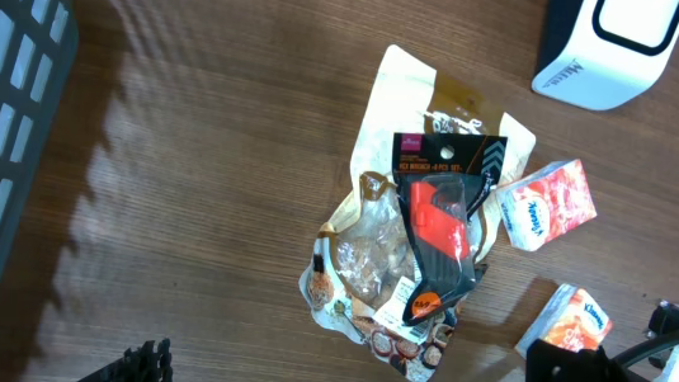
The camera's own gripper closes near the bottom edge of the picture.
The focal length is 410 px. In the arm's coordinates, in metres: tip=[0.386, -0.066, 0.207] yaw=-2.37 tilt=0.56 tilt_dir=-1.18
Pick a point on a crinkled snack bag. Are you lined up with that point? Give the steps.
Crinkled snack bag: at (359, 279)
Spot straight below the gripper: (295, 290)
Offset right in the image ~ 0.043 m
Offset up in the image ~ 0.010 m
Image right, in the arm's axes = (cos(yaw), sin(yaw)) = (cos(-2.37), sin(-2.37)) = (-0.717, -0.697)
Image up, in the arm's axes = (-sin(yaw), cos(yaw)) = (0.697, -0.717)
Move = offset right * image right + offset up * image up = 0.043 * (-0.717, -0.697) + 0.010 * (0.697, -0.717) = (-0.024, -0.037) m
Goal = tip + move = (0.386, -0.066) + (-0.024, -0.037) = (0.362, -0.103) m
Distance to move = sqrt((-0.024)**2 + (-0.037)**2) = 0.044 m
Lined up (within 0.02 m)? 0.044 >= 0.02, so no
